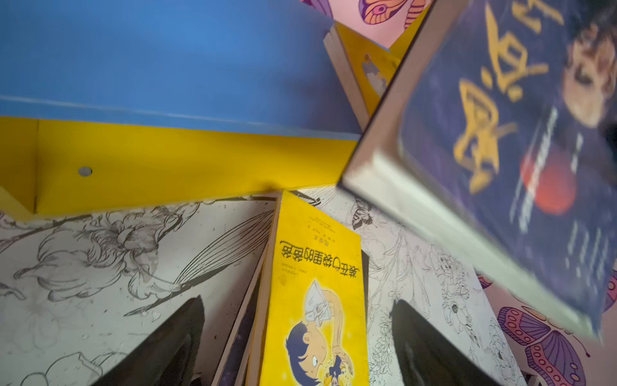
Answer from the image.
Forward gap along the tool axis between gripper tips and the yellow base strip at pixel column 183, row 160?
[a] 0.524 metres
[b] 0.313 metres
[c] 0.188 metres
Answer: c
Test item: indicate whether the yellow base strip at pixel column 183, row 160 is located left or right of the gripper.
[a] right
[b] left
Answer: b
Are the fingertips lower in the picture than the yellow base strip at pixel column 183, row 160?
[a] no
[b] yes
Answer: b
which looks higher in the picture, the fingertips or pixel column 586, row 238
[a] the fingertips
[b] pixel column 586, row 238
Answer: b
